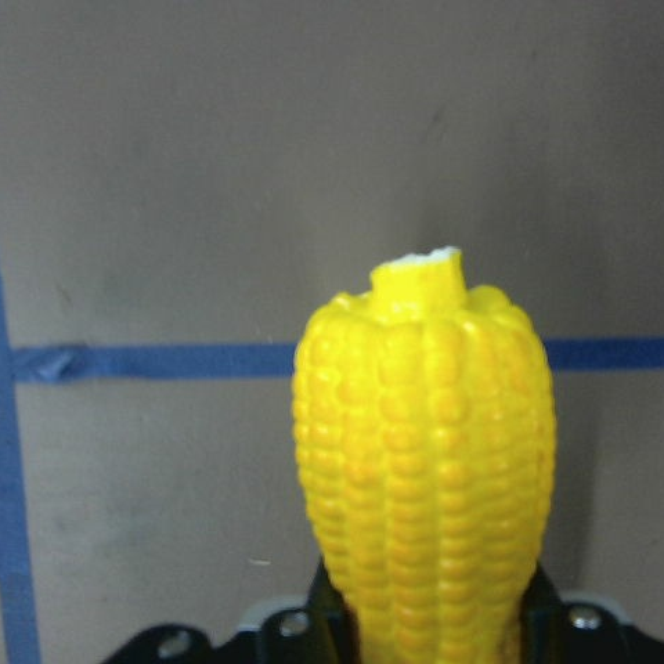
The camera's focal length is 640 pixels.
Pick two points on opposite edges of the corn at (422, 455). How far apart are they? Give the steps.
Actual size ≈ 4.7 cm
Edge pixels: (296, 455), (554, 455)
Size in the image = 554 - 296 = 258 px
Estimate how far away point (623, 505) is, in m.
0.204
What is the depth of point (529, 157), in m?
0.180
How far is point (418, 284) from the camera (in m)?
0.115
